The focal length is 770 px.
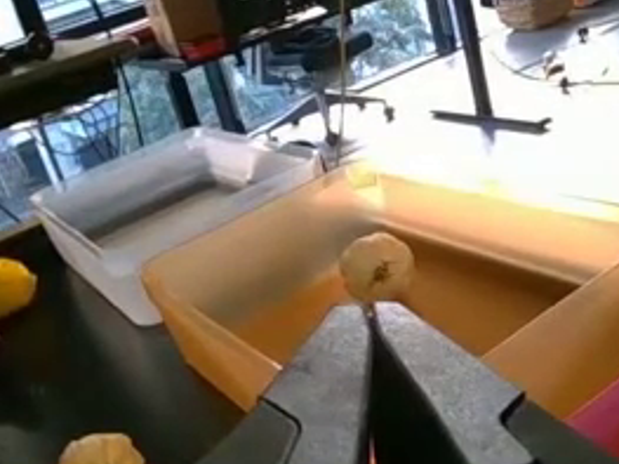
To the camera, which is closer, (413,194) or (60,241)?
(413,194)

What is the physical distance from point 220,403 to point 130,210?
15.56 inches

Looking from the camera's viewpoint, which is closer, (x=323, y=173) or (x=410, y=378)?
(x=410, y=378)

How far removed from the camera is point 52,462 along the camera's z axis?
1.393 feet

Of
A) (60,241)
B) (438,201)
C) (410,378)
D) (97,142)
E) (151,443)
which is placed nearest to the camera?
(410,378)

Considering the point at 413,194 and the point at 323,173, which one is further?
the point at 323,173

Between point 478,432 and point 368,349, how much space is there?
21 millimetres

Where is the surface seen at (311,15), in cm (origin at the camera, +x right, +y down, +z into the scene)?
(0.8, -74.9, 262.9)

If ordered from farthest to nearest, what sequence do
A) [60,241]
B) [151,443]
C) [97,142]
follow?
[97,142], [60,241], [151,443]

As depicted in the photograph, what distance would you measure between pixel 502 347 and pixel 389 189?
0.26 metres

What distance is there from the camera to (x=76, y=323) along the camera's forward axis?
59.1 cm

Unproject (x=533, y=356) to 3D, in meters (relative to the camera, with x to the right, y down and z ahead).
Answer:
(0.087, 0.048, 0.300)

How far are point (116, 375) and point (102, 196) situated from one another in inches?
12.33

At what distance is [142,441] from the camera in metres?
0.42

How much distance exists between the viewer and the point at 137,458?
37.1 cm

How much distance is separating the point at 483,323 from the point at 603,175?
8.207 ft

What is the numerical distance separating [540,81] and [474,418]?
4105 mm

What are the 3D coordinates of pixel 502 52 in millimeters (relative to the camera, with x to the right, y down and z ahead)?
(1174, -1090, 4641)

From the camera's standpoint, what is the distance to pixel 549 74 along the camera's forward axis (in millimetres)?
3988

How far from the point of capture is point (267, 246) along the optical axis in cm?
51.5

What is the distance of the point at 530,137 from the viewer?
3278 mm

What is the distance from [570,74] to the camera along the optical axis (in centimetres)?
391.5

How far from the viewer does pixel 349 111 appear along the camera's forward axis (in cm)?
405.5
